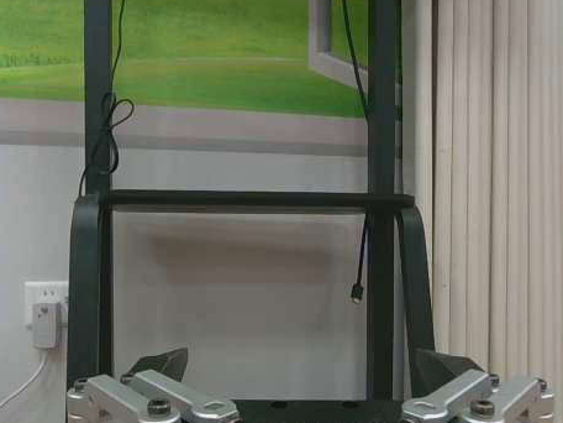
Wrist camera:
**how far away is the surface at (36,56) from the camera in this shot
Tell me briefly.**
91.5 centimetres.

**What is the depth value of the surface at (483,12)? Tell me briefly.**
About 100.0 centimetres from the camera.

**The surface at (403,69) — depth? Tell me briefly.**
Estimated at 104.1 centimetres.

**From where this photo was taken, how far away is the surface at (57,170)? Tell me briefly.**
Maybe 91.7 centimetres.

**Quick check: how far is the surface at (50,52) from the surface at (483,12)? Tell me briefly.**
approx 84.9 centimetres

**How much distance separates the camera from the surface at (142,163)? Tell me briefly.**
Estimated at 95.9 centimetres.

**What distance is the surface at (299,19) from the camera at? Answer in a sentence.**
The camera is 104.8 centimetres from the surface at (299,19).

**what depth is the surface at (50,52) at
Answer in a sentence.**
The camera is 92.2 centimetres from the surface at (50,52).

